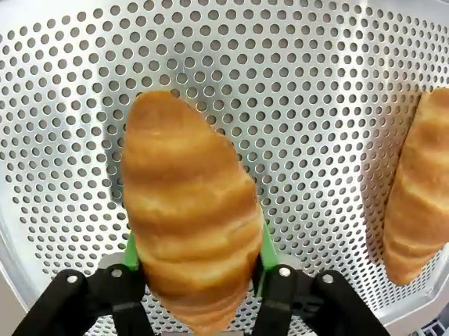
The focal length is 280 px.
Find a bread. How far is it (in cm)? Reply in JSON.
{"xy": [195, 215], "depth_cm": 10.0}
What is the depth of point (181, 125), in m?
0.104
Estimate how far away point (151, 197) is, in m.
0.101
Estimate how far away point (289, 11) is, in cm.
11.9
